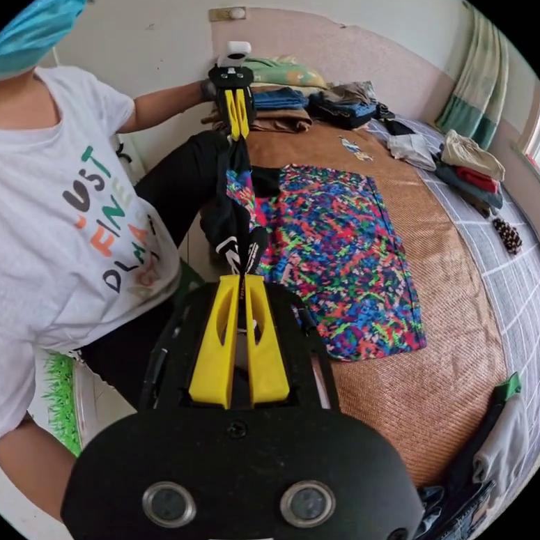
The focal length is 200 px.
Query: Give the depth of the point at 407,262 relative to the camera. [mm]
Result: 500 millimetres
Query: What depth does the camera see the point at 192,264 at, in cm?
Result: 119.9 centimetres
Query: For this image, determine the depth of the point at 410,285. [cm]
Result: 45.7 centimetres
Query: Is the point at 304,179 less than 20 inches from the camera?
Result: no
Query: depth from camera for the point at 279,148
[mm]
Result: 712 millimetres
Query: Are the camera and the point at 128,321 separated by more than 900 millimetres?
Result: no
